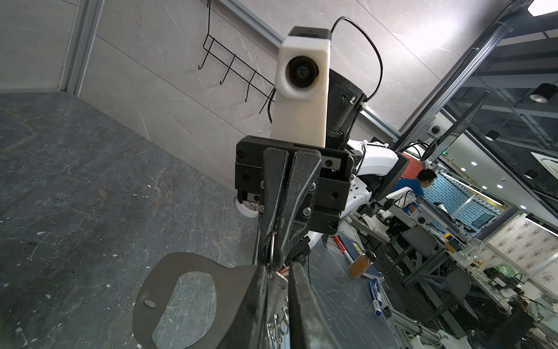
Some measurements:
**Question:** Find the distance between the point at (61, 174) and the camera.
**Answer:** 39.3 centimetres

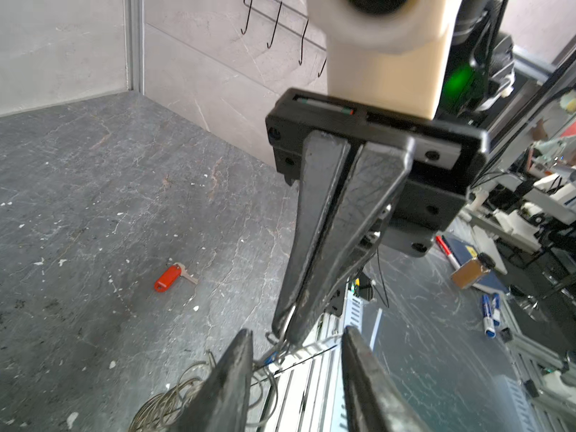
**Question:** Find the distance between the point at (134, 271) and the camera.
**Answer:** 40.1 centimetres

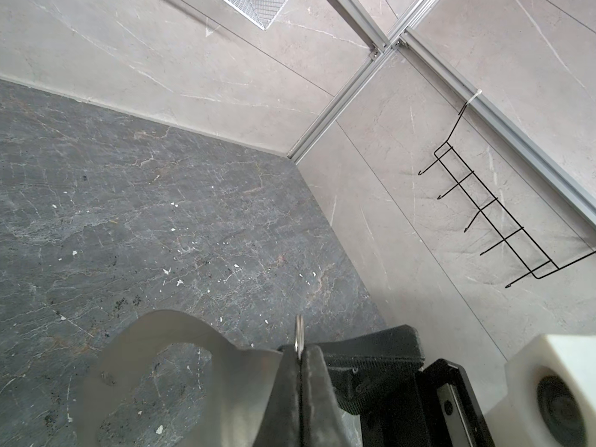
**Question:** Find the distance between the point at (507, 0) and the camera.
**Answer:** 62.4 centimetres

